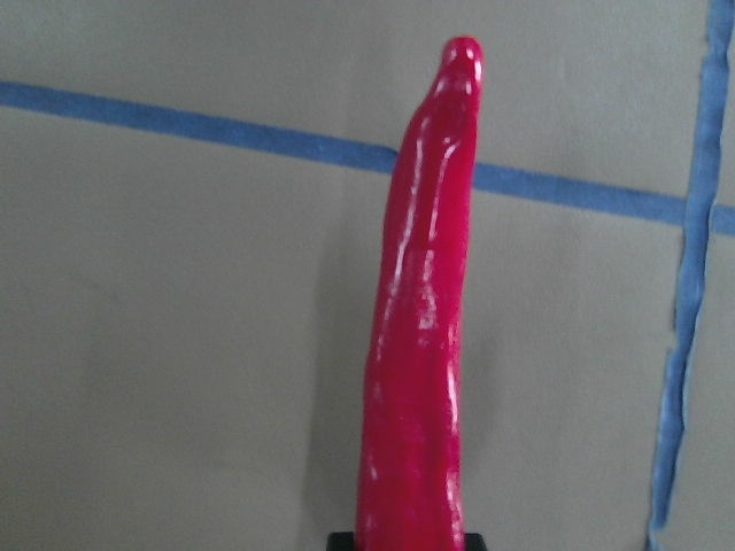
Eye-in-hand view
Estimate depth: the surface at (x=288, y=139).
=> 19.5 cm.
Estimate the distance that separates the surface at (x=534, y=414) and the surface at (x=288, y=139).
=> 13.0 cm.
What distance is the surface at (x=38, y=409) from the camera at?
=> 19.0 cm.
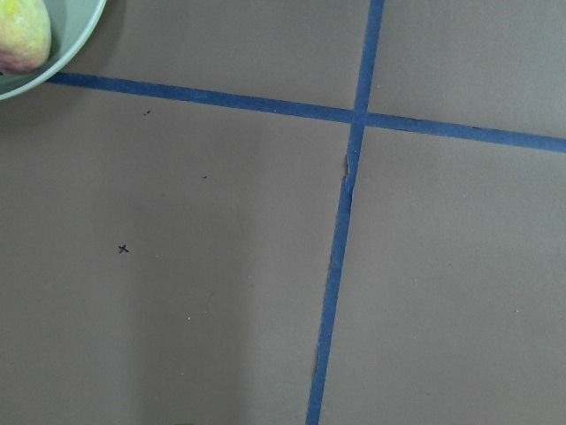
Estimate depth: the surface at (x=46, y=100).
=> 31.3 cm.
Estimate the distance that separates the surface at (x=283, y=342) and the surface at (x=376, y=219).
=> 12.1 cm.
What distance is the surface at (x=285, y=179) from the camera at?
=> 31.4 cm.
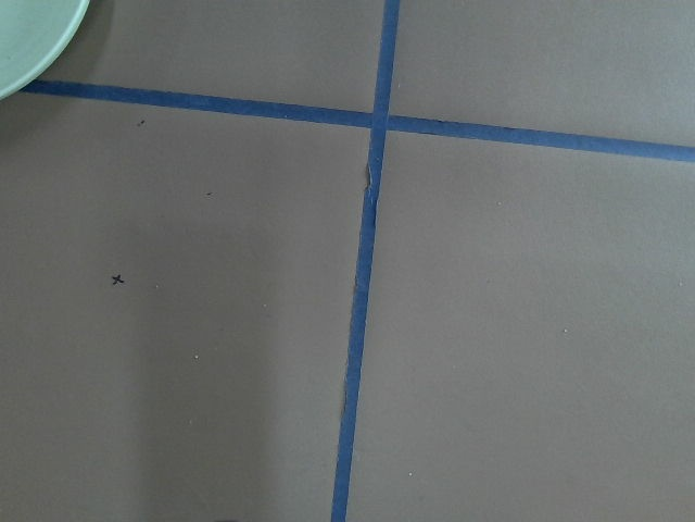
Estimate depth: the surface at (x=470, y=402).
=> 35.1 cm.
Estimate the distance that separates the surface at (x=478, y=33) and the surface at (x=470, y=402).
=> 25.5 cm.
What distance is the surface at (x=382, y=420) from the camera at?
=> 35.0 cm.
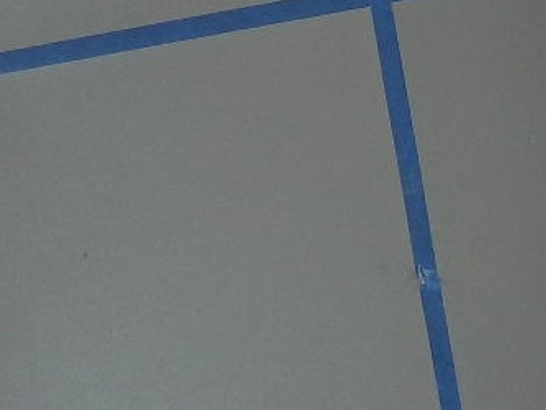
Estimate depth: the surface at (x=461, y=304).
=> 35.8 cm.
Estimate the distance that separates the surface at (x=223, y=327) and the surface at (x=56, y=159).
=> 11.3 cm.
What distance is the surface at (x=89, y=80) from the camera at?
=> 36.4 cm.
